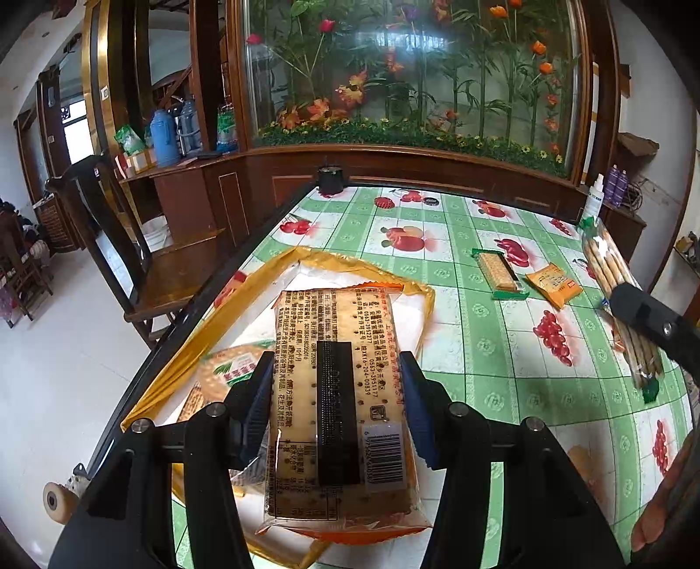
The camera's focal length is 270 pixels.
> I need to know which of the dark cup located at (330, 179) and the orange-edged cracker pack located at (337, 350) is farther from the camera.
The dark cup
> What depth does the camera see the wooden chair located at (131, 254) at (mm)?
753 mm
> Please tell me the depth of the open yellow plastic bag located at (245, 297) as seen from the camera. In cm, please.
28.1 cm
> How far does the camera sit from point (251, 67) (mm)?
983 mm
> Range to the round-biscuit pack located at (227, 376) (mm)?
203 mm
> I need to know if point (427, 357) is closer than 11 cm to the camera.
No
